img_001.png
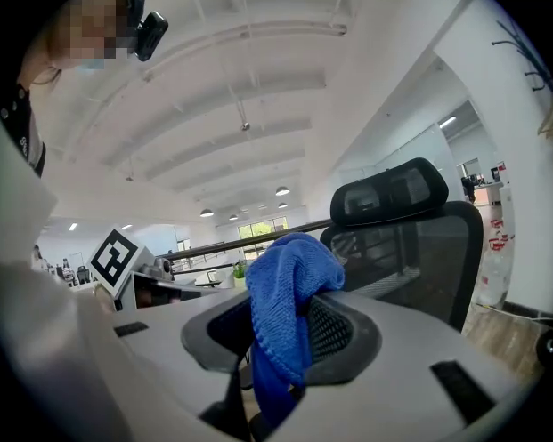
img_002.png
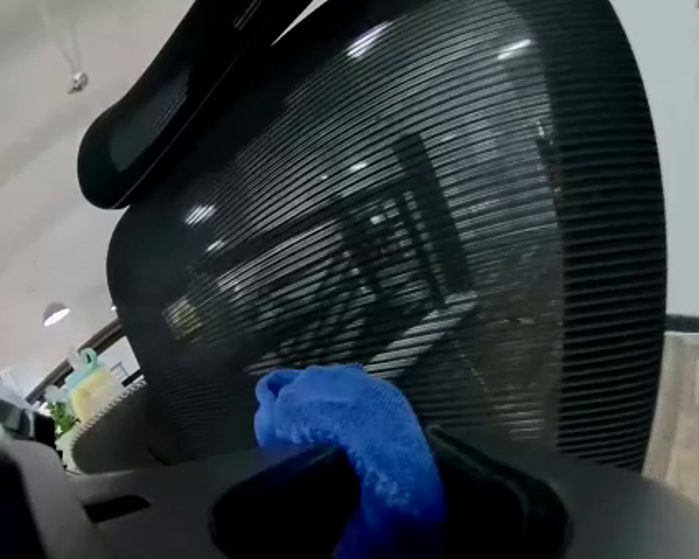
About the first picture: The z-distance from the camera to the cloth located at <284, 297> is 7 cm.
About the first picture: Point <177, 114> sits 191 cm from the camera.
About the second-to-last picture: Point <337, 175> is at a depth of 373 cm.
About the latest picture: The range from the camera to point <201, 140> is 20 cm.
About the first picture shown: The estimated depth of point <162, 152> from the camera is 282 cm.
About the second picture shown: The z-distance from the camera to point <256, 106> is 17 cm.
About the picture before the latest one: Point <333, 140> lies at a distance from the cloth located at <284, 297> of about 327 cm.
